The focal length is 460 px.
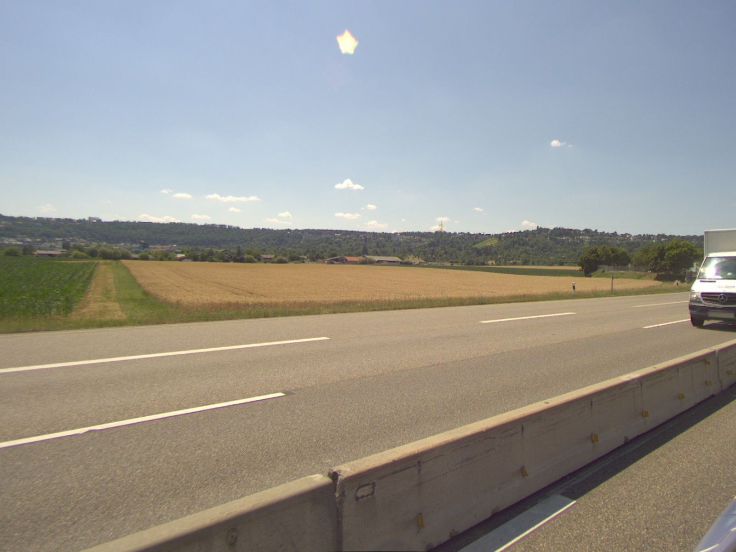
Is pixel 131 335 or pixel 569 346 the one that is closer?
pixel 569 346

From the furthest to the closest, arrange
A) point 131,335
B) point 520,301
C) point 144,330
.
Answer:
point 520,301 > point 144,330 > point 131,335

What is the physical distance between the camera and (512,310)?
18446 millimetres

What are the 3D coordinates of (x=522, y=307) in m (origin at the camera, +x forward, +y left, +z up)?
(19.47, -6.69, -1.33)

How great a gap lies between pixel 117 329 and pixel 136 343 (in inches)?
108

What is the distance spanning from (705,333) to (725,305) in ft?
6.48

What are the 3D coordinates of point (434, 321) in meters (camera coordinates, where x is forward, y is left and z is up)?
(14.07, -2.07, -1.36)

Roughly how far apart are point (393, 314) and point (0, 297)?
2352 cm

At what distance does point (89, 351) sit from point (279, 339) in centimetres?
359

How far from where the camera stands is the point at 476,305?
20833 mm

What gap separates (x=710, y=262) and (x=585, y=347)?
8115 mm

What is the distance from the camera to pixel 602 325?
42.8 feet

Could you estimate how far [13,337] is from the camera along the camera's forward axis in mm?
10441

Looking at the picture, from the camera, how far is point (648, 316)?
1600 centimetres

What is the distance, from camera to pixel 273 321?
13.8 m

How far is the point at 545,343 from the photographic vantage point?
9.75 m

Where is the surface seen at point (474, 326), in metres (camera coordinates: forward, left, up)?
(12.71, -3.00, -1.38)

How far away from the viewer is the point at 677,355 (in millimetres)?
8350

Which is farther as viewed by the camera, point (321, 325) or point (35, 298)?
point (35, 298)

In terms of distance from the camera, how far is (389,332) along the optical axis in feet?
38.1

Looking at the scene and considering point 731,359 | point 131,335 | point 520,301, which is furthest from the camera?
point 520,301

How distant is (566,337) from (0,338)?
12649 millimetres

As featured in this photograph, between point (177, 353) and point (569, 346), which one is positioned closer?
point (177, 353)
